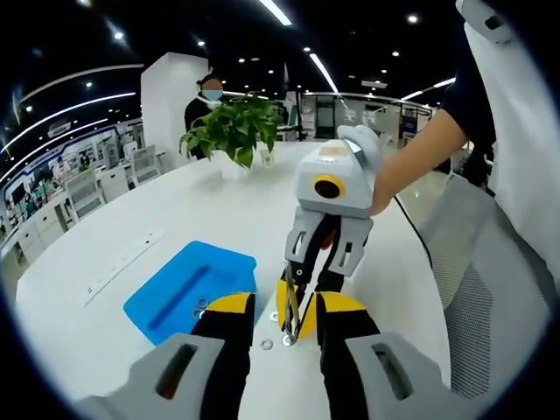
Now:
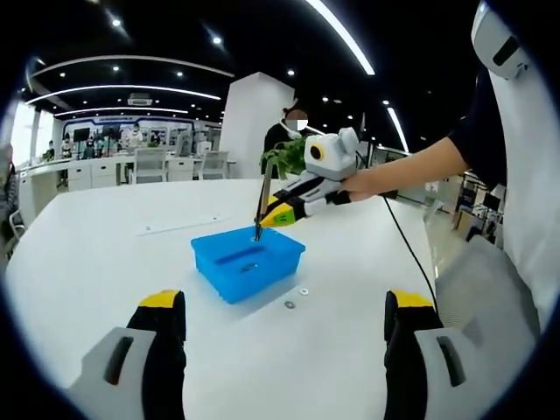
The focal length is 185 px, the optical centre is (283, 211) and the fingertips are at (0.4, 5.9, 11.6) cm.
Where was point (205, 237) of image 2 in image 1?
[137, 292]
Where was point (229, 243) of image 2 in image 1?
[166, 285]
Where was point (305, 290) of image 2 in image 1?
[276, 313]
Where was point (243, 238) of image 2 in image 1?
[178, 269]
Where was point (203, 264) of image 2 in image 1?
[144, 331]
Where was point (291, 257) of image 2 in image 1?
[245, 278]
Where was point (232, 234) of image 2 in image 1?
[166, 269]
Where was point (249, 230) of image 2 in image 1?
[186, 252]
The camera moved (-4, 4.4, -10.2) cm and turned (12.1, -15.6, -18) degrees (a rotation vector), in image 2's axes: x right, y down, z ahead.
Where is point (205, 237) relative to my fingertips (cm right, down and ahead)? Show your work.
In image 1: (137, 292)
Lens distortion: too large to triangulate
Estimated depth ≈ 29.3 cm
Right of the camera ≈ -13.4 cm
Down from the camera ≈ 4.5 cm
Offset = (right, down, depth) - fingertips = (-13.4, 4.5, 29.3) - (0.4, 5.9, 11.6) = (-13.8, -1.4, 17.7) cm
Between the fingers? no
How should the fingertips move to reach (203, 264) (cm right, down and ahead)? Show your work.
In image 1: (144, 331)
Lens distortion: too large to triangulate
Estimated depth ≈ 25.1 cm
Right of the camera ≈ -12.1 cm
Down from the camera ≈ 8.0 cm
Offset = (right, down, depth) - fingertips = (-12.1, 8.0, 25.1) - (0.4, 5.9, 11.6) = (-12.5, 2.1, 13.5) cm
Between the fingers? no
